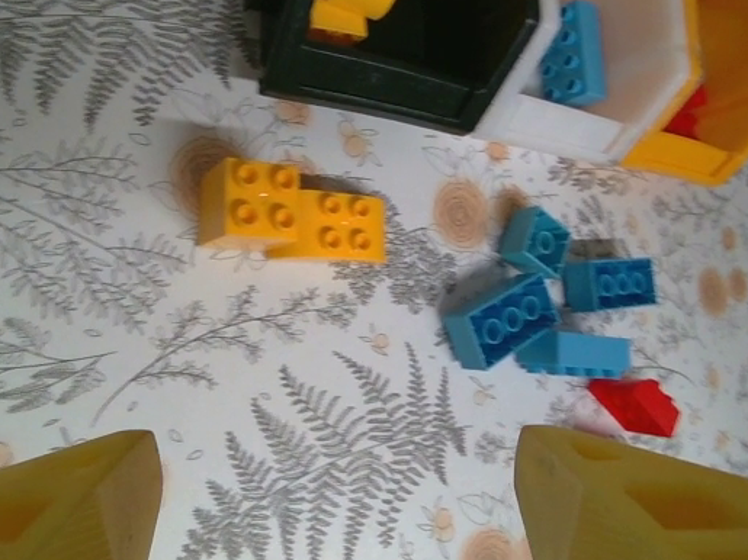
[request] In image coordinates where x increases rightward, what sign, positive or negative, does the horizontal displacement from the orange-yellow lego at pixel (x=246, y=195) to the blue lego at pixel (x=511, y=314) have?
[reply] positive
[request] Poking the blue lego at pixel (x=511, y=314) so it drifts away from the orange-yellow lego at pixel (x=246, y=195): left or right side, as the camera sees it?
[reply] left
